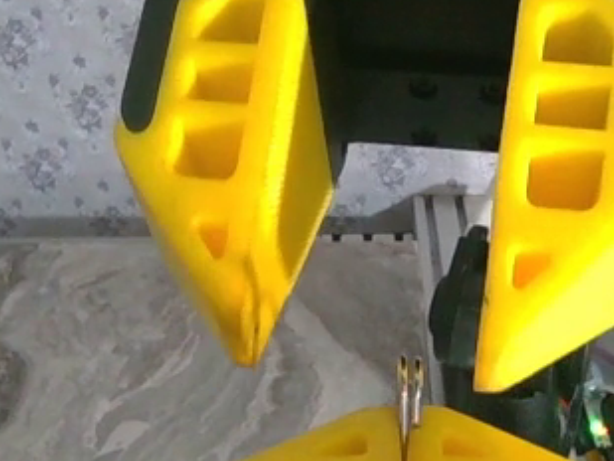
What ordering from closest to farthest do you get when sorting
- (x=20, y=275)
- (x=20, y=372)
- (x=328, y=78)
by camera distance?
(x=328, y=78), (x=20, y=372), (x=20, y=275)

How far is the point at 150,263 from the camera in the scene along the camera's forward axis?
0.702 metres

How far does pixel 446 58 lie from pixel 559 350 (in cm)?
7.4

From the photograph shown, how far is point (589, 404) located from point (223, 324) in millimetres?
471

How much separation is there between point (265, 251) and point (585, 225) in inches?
1.87

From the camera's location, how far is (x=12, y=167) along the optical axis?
0.802m

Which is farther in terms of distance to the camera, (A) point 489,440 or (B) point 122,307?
(B) point 122,307

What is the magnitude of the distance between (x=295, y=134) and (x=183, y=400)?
0.453 metres

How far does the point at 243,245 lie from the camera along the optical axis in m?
0.116

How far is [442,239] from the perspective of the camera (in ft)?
2.320

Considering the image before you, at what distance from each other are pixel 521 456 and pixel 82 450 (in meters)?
0.494

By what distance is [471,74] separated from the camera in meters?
0.164

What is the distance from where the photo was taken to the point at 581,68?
113 mm

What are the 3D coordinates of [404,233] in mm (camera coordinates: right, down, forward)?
(91, 2, 725)

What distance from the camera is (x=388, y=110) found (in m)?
0.175

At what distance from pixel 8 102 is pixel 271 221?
708 millimetres

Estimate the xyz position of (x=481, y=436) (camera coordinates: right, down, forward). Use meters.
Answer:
(0.018, 0.021, 0.082)

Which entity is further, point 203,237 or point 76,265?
point 76,265

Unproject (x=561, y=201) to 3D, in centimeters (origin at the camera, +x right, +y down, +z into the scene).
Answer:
(3.9, -0.4, 11.5)

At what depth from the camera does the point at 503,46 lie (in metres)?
0.157

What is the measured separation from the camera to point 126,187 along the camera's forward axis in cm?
80.5

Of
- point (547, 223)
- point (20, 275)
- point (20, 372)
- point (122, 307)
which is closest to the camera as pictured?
point (547, 223)
